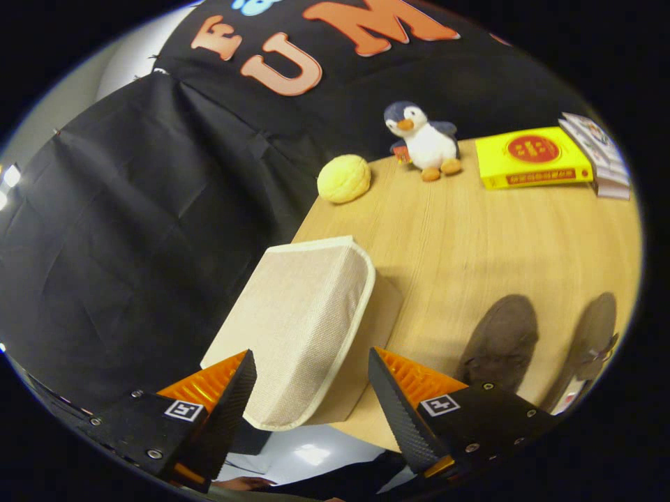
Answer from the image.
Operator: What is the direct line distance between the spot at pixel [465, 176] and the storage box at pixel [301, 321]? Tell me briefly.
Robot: Looks like 49.1 centimeters.
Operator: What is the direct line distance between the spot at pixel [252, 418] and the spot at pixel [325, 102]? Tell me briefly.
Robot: Looks like 99.7 centimeters.
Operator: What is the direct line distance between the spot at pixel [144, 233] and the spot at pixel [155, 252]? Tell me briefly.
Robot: Looks like 10.0 centimeters.
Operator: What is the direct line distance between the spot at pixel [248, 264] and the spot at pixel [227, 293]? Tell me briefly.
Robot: Looks like 18.0 centimeters.
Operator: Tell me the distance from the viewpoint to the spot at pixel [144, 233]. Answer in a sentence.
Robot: It's 65.7 centimeters away.
